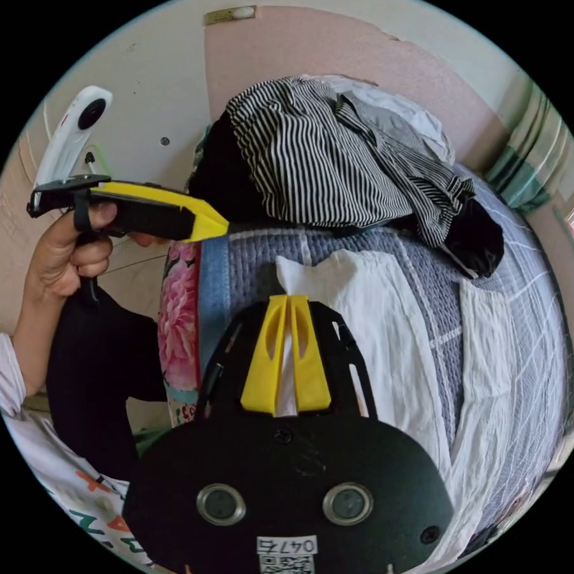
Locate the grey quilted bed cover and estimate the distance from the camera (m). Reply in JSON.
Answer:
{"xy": [346, 241], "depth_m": 0.226}

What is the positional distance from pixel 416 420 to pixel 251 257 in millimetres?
260

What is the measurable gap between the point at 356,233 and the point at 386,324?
4.87 inches

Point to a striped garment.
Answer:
[320, 161]

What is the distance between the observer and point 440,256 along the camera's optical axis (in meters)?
0.241

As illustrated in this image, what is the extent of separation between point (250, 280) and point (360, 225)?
0.503 feet

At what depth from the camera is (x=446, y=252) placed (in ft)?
0.809

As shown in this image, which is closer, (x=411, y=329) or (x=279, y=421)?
(x=279, y=421)

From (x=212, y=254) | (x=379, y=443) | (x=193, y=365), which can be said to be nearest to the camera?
(x=379, y=443)

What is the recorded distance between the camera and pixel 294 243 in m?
0.215

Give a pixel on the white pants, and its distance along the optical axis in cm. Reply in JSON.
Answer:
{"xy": [397, 345], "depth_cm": 16.7}

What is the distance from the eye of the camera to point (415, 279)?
0.212 m

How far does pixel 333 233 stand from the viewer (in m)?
0.228

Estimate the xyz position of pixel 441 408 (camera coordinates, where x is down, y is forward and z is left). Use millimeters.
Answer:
(140, 130, -180)

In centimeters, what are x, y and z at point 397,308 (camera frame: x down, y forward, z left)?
(2.4, 18.7, -13.0)

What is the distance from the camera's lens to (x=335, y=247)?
219 mm

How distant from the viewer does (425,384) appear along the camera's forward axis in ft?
0.473

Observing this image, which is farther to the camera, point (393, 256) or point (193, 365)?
point (393, 256)

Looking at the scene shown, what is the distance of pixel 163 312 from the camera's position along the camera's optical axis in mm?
181

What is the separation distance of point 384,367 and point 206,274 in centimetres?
21.3
